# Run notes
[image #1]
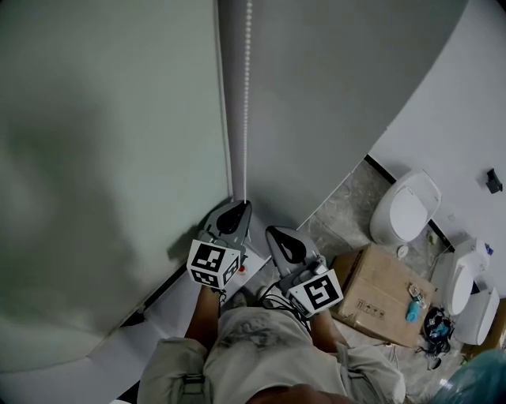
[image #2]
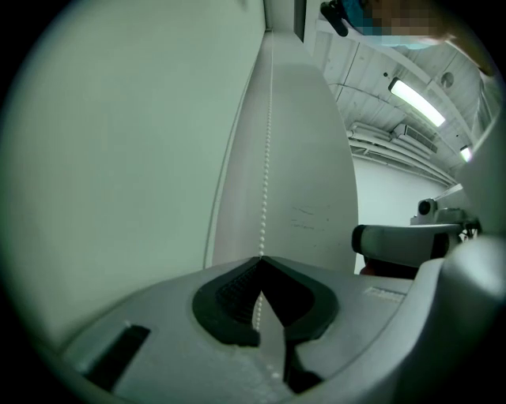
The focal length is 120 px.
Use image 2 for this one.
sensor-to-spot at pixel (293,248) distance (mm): 139
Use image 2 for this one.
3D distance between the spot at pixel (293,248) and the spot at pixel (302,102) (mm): 244
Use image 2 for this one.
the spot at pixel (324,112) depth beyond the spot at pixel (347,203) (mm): 23
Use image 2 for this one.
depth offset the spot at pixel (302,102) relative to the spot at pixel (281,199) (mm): 23
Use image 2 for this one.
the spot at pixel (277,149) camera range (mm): 159
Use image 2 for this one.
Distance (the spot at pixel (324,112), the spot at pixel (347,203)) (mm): 159
